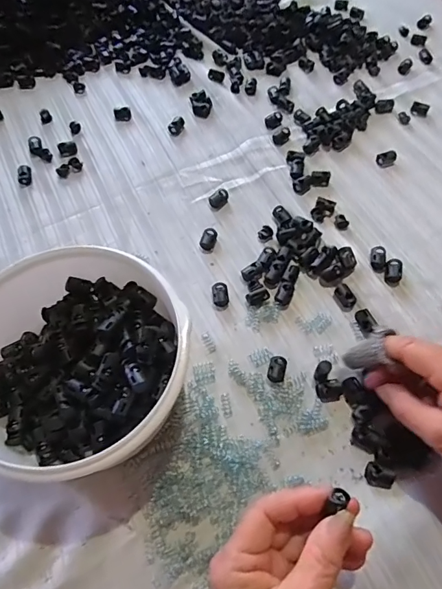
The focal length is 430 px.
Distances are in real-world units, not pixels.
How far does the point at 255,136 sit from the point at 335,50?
0.605ft

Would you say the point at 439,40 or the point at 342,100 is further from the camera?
the point at 439,40

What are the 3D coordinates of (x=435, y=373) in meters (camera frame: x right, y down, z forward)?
(0.138, 0.051, 0.280)

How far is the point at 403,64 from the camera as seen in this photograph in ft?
1.789

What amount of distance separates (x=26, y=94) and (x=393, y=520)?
1.907 feet

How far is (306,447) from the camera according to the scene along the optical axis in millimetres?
331

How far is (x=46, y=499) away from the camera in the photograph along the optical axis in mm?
312

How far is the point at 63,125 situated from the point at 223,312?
301 millimetres

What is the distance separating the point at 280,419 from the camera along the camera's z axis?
0.339 m

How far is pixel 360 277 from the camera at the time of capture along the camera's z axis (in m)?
0.392

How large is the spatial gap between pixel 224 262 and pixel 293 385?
0.132m

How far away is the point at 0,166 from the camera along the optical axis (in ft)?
1.542

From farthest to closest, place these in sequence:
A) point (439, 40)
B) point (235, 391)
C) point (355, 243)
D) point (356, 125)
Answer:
1. point (439, 40)
2. point (356, 125)
3. point (355, 243)
4. point (235, 391)

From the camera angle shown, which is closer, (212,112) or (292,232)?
(292,232)

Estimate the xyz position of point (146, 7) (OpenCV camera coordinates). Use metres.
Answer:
(-0.101, -0.389, 0.587)

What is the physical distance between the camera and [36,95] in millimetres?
525

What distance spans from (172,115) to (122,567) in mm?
452

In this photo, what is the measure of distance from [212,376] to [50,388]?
125mm

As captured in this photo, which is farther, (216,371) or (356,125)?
(356,125)

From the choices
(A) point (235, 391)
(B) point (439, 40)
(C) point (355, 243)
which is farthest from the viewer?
(B) point (439, 40)

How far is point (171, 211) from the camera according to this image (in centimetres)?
44.0

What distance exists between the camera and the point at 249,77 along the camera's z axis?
0.534 metres

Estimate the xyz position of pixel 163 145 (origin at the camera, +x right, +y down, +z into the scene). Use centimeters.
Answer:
(-6.4, -16.8, 48.7)
